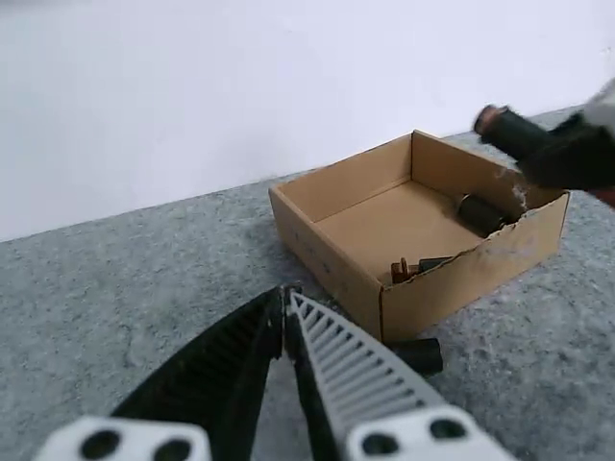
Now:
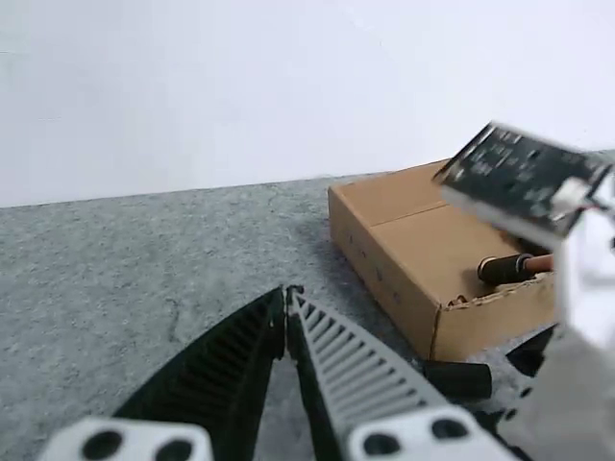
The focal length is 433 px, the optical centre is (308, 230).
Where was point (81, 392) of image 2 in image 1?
[38, 433]
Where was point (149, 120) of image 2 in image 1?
[80, 146]
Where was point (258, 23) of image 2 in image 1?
[176, 34]
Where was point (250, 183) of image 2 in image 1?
[196, 195]
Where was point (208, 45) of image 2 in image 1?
[128, 62]
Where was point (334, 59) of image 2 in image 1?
[259, 60]
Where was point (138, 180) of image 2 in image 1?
[79, 208]
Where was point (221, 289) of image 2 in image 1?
[174, 306]
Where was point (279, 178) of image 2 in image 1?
[224, 186]
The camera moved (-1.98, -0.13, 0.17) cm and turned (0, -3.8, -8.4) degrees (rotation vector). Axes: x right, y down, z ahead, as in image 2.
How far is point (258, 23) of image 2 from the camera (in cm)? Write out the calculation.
In image 1: (176, 34)
Lens distortion: small
Without the rotation = (176, 34) rotated by (0, 3.8, 8.4) degrees = (236, 22)
Shift in x = 236 - 258 = -22 px
Pixels from centre = 236 - 308 = -72 px
Depth = (focal length * move right - pixels from centre * move ahead) / shift = (433 * (-1.98) - (-72) * 0.17) / (-22) = (-857.34 - (-12.24)) / (-22) = -845.1 / (-22) = 38.4 cm
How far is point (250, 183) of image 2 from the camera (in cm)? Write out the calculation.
In image 1: (196, 195)
Lens distortion: small
Without the rotation = (196, 195) rotated by (0, 3.8, 8.4) degrees = (232, 182)
Shift in x = 232 - 250 = -18 px
Pixels from centre = 232 - 308 = -76 px
Depth = (focal length * move right - pixels from centre * move ahead) / shift = (433 * (-1.98) - (-76) * 0.17) / (-18) = (-857.34 - (-12.92)) / (-18) = -844.42 / (-18) = 46.9 cm
